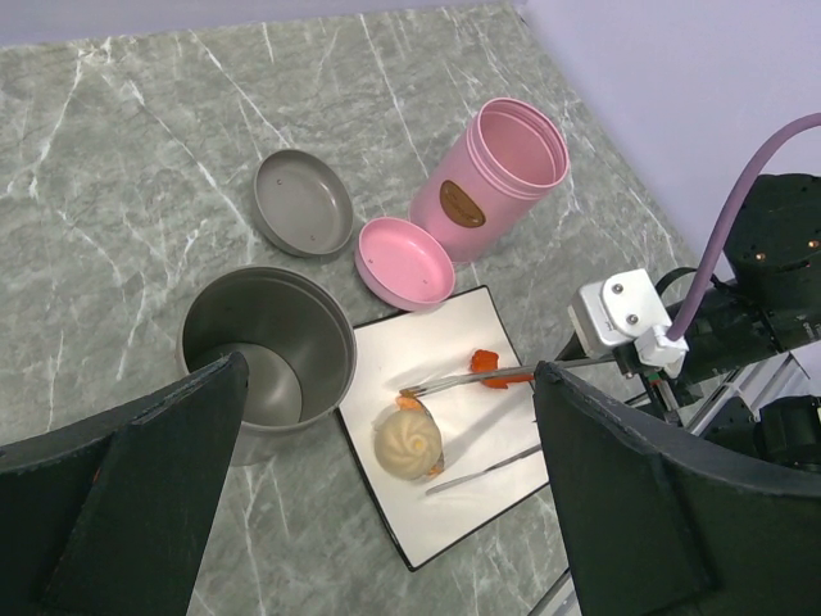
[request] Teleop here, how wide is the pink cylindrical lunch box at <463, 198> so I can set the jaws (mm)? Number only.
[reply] 97
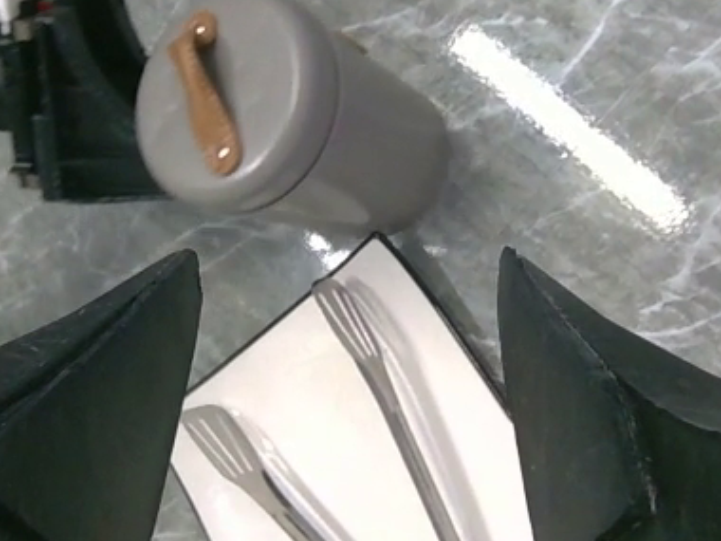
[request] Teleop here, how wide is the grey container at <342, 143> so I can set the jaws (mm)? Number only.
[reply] 94
